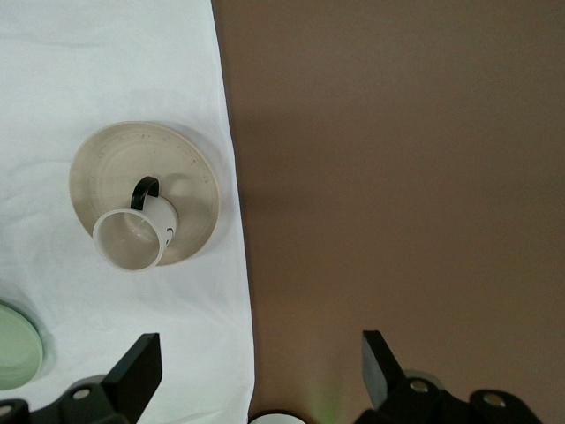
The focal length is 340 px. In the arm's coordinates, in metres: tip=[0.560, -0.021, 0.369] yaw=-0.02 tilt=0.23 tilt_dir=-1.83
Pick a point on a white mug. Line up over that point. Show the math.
White mug: at (132, 238)
Going straight down, the gripper lands at: (288, 171)
Error right in the image: about -0.245 m
Error up in the image: about -0.101 m
Image right, in the arm's axes = (cos(yaw), sin(yaw)) = (cos(-0.02), sin(-0.02)) = (1.000, -0.020)
Image up, in the arm's axes = (-sin(yaw), cos(yaw)) = (0.020, 1.000)
Move = error right * image right + error up * image up = -0.245 * (1.000, -0.020) + (-0.101) * (0.020, 1.000) = (-0.247, -0.096) m
Goal = tip + move = (0.560, -0.021) + (-0.247, -0.096) = (0.313, -0.117) m
Length of the move = sqrt((-0.247)^2 + (-0.096)^2) = 0.265 m
Lined up before the move (within 0.02 m)? 0.265 >= 0.02, so no
